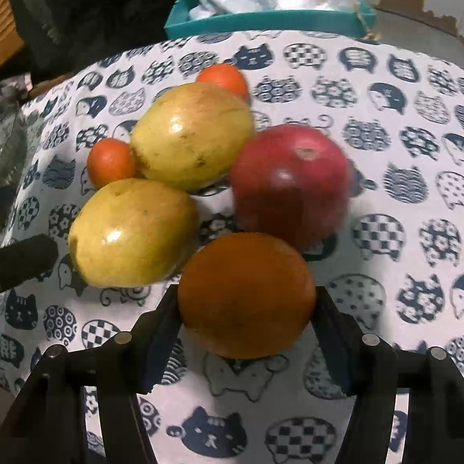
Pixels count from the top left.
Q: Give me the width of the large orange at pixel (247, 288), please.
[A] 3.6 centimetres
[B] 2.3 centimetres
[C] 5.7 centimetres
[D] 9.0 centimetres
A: [C] 5.7 centimetres
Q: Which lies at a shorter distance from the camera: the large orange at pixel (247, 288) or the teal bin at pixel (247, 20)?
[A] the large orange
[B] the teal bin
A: [A] the large orange
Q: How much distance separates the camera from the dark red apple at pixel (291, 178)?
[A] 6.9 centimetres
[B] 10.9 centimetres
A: [B] 10.9 centimetres
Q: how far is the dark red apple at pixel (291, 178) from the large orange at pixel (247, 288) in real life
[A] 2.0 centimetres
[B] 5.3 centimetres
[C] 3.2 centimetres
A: [B] 5.3 centimetres
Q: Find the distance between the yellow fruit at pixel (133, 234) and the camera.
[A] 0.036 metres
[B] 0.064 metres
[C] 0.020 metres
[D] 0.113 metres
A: [D] 0.113 metres
